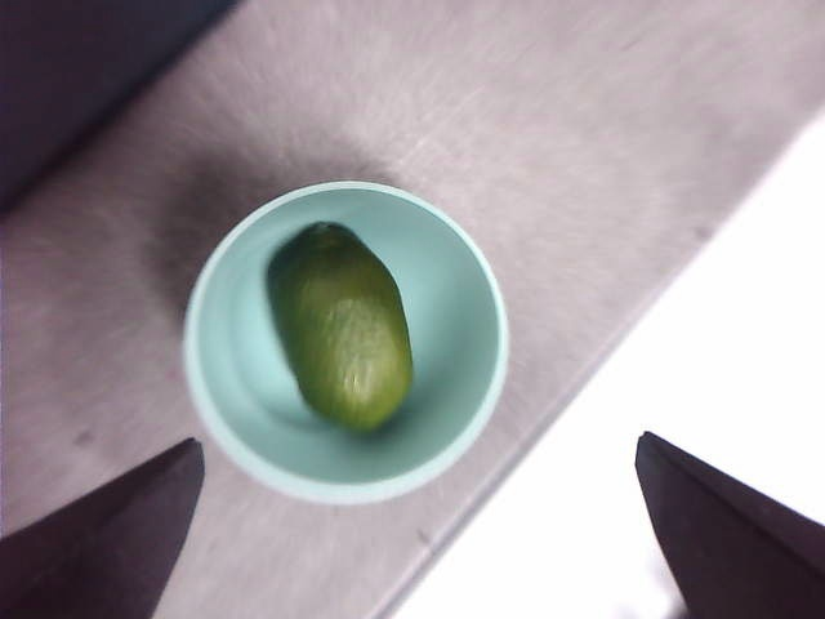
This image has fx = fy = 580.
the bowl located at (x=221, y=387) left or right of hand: left
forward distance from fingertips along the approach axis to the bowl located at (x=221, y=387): 3.7 inches
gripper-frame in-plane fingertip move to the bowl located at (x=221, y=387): 3.1 inches to the left and 1.4 inches down
